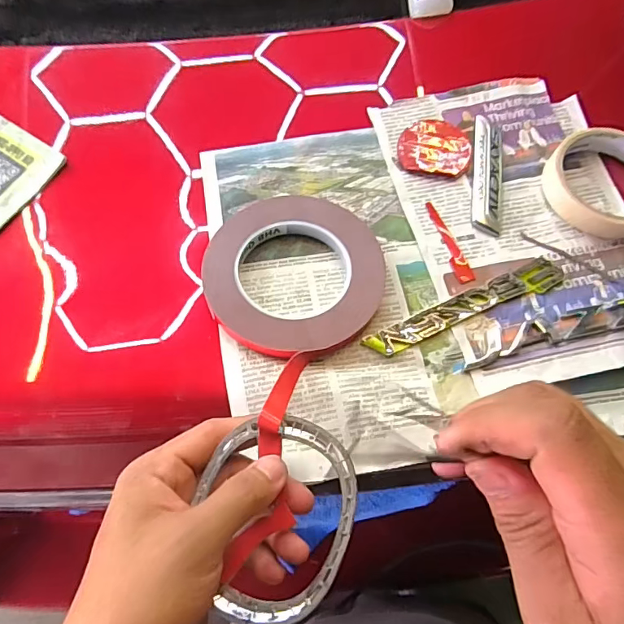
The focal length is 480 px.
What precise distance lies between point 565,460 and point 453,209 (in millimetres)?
267

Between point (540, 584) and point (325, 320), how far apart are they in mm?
193

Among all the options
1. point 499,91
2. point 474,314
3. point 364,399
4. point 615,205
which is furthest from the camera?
point 499,91

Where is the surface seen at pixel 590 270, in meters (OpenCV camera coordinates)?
(0.200, -0.029, 0.360)

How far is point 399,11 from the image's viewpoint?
477 millimetres

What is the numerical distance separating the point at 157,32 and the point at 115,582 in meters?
0.464

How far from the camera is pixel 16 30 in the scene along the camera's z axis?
0.453 metres

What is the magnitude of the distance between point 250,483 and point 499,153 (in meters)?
0.325

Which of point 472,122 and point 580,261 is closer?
point 580,261

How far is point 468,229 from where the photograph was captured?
1.224 ft

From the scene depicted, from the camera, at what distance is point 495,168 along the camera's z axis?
0.390 metres

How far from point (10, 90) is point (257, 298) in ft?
0.991

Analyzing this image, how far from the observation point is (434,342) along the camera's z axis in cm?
32.7

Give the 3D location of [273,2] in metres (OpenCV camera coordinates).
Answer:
(-0.037, -0.287, 0.462)

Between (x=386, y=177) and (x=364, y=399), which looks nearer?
(x=364, y=399)

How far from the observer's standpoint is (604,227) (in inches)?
14.32

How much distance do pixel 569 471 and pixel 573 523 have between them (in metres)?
0.018

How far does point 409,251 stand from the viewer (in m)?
0.360

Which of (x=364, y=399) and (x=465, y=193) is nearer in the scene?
(x=364, y=399)

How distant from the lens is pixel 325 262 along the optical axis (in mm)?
354

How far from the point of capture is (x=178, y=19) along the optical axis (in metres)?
0.457

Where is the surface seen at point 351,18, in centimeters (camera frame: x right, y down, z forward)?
(3.6, -27.7, 47.3)

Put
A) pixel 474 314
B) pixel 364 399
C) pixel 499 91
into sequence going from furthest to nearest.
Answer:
pixel 499 91
pixel 474 314
pixel 364 399
